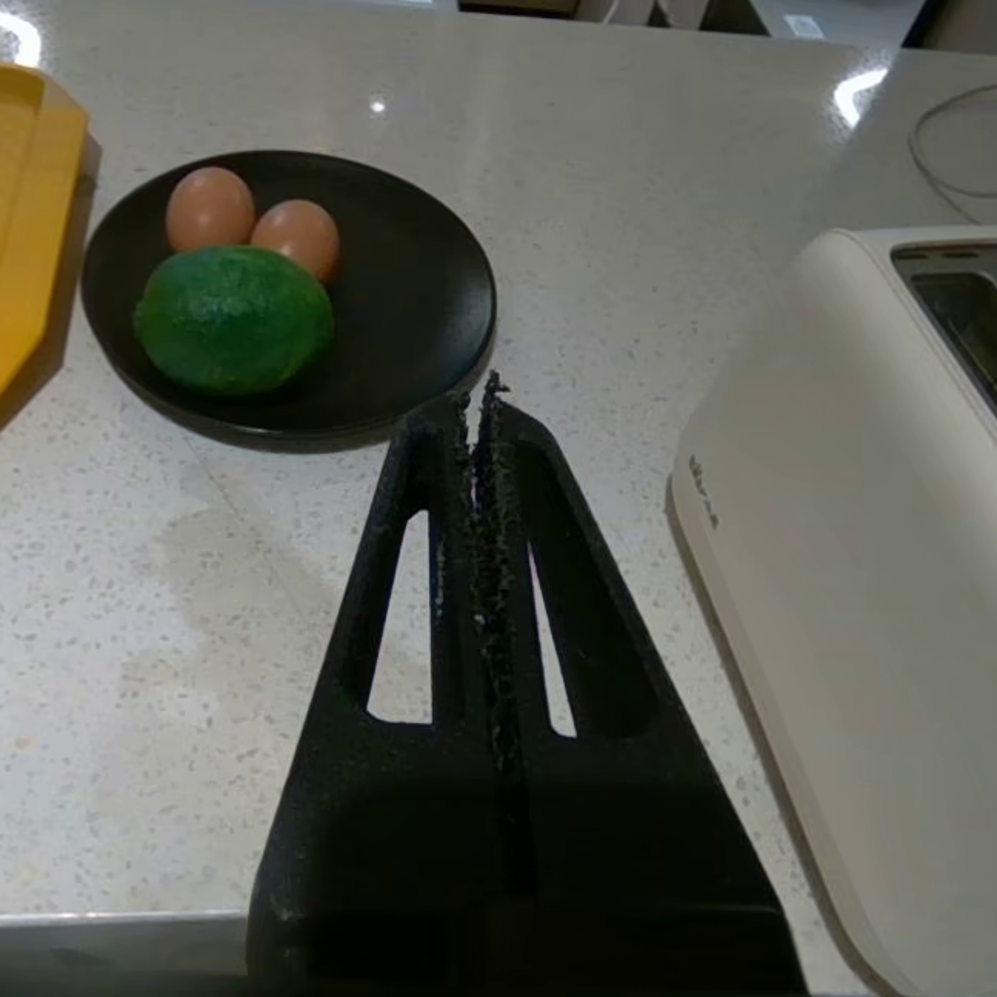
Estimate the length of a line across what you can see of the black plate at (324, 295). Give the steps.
Actual span ≈ 19.9 cm
Edge pixels: (83, 295), (494, 295)
Span in pixels = 494 - 83 = 411 px
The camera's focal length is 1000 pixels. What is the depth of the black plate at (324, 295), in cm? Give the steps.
Depth = focal length · actual span / span in pixels = 1000 · 19.9 / 411 = 48.4 cm
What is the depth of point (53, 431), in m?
0.437
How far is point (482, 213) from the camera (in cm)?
56.0
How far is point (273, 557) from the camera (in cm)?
41.1
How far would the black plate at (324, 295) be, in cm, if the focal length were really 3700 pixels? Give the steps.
Depth = focal length · actual span / span in pixels = 3700 · 19.9 / 411 = 179.1 cm
